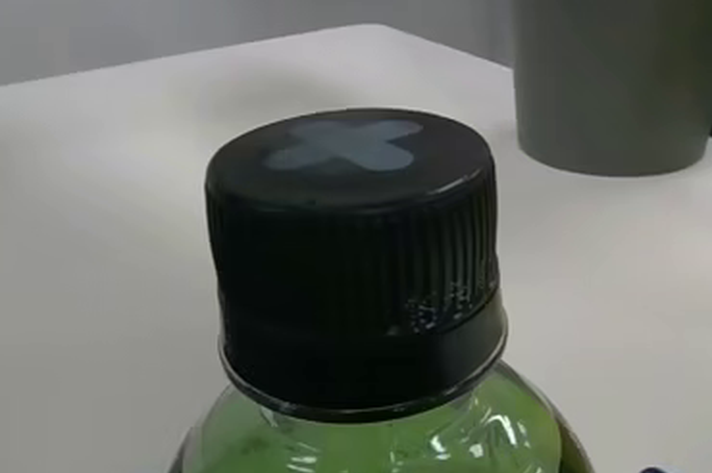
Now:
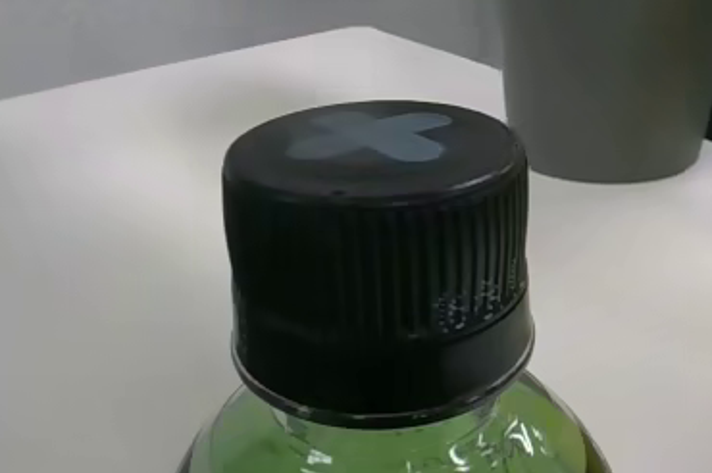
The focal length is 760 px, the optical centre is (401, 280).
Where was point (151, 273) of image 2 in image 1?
[163, 251]
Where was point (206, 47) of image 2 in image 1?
[218, 43]
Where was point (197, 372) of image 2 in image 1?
[208, 343]
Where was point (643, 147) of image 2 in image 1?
[650, 142]
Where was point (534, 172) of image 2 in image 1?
[541, 165]
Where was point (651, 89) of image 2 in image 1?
[659, 85]
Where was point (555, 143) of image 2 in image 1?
[563, 137]
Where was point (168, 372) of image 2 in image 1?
[180, 342]
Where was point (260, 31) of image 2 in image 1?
[272, 30]
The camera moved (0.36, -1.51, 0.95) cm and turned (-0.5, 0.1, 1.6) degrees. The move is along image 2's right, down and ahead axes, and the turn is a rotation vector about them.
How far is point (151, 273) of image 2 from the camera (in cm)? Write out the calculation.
In image 1: (163, 251)
Lens distortion: small
With the camera's turn undone = (163, 251) rotated by (0.5, -0.1, -1.6) degrees = (161, 251)
Parallax in y = 251 - 273 = -22 px
Pixels from centre = 251 - 280 = -29 px
Depth = (focal length * move down - pixels from centre * move ahead) / parallax = (760 * (-1.51) - (-29) * 0.95) / (-22) = (-1147.6 - (-27.55)) / (-22) = -1120.05 / (-22) = 50.9 cm
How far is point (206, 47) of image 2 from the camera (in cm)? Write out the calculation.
In image 1: (218, 43)
Lens distortion: small
With the camera's turn undone = (218, 43) rotated by (0.5, -0.1, -1.6) degrees = (209, 41)
Parallax in y = 41 - 47 = -6 px, too small to triangulate
Estimated depth ≈ 182.2 cm
